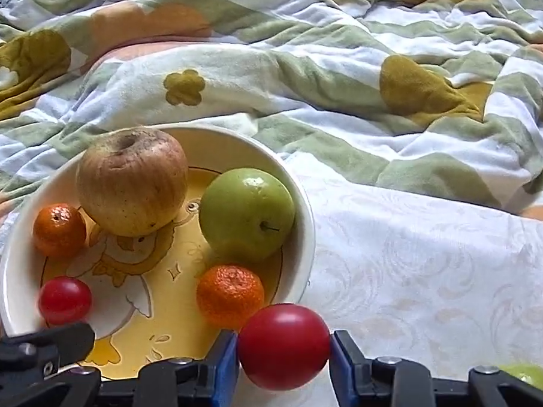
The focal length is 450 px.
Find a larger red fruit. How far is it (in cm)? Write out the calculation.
Position in the image: (284, 346)
Endpoints: (284, 303), (284, 390)
Size in pixels = 390 − 303 = 87 px
Real size ≈ 2.8 cm
Depth = focal length × real size / size in pixels = 450 × 2.8 / 87 = 14.5 cm
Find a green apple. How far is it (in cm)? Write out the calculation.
Position in the image: (247, 222)
Endpoints: (198, 216), (295, 216)
Size in pixels = 295 − 198 = 97 px
Real size ≈ 5.4 cm
Depth = focal length × real size / size in pixels = 450 × 5.4 / 97 = 25.1 cm
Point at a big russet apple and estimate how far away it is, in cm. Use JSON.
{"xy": [133, 181], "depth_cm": 23.6}
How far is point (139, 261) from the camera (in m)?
0.271
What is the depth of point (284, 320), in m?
0.139
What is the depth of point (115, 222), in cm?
25.0
